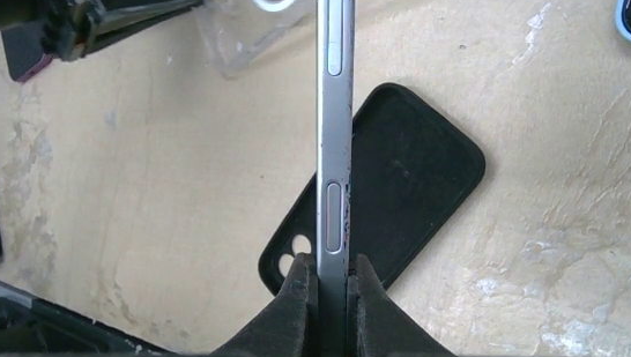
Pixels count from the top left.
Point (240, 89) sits 0.344m from the camera.
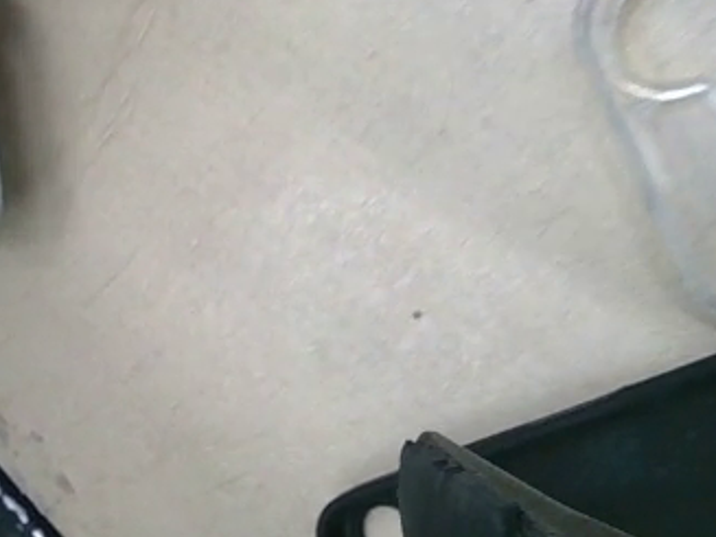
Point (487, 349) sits 0.232m from the camera.
